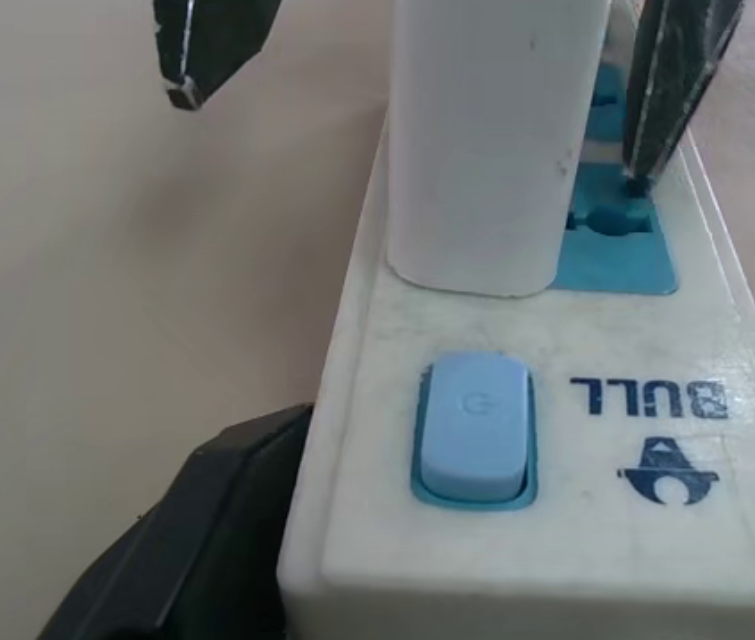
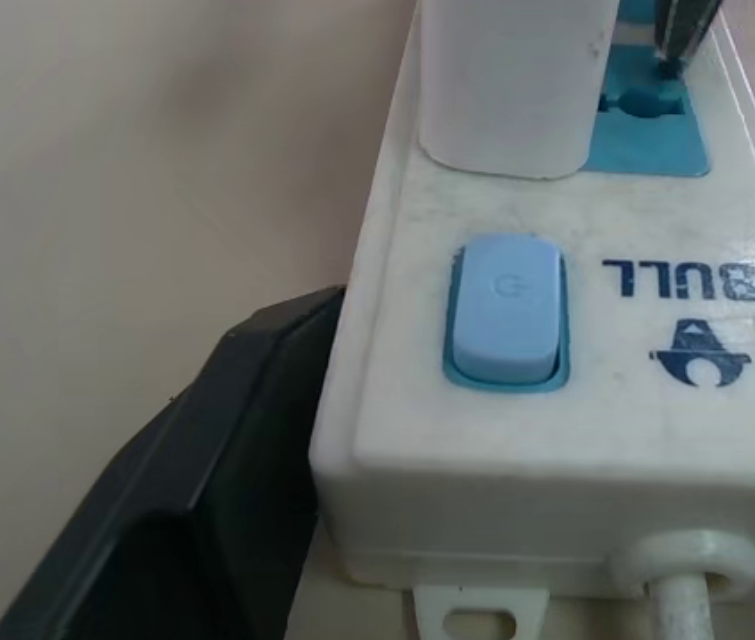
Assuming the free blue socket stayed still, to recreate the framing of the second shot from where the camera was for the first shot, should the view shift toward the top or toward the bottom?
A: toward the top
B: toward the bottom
B: toward the bottom
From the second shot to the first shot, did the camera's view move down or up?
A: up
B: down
A: up
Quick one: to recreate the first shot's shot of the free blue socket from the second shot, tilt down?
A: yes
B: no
B: no
